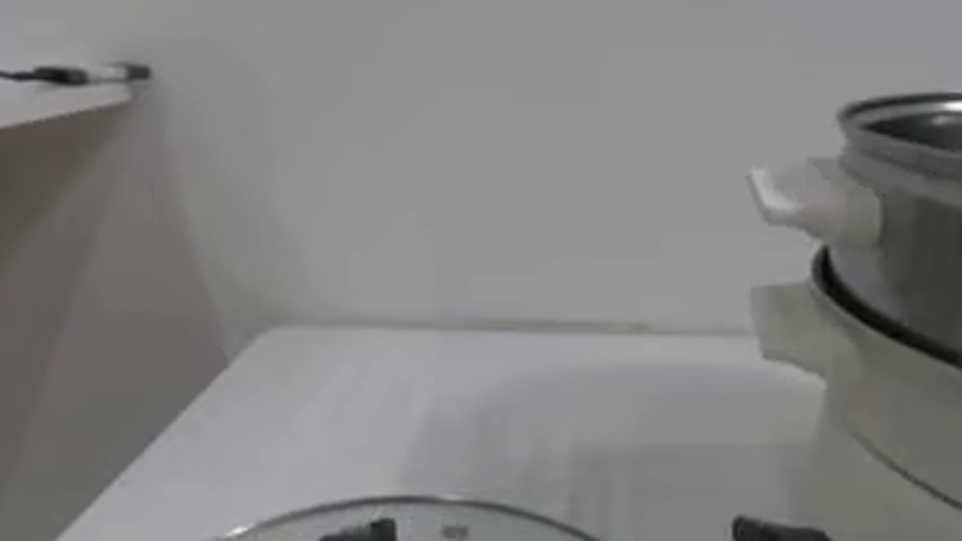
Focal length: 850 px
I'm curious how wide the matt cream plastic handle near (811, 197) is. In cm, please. 4 cm
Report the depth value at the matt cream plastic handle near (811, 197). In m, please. 0.34 m
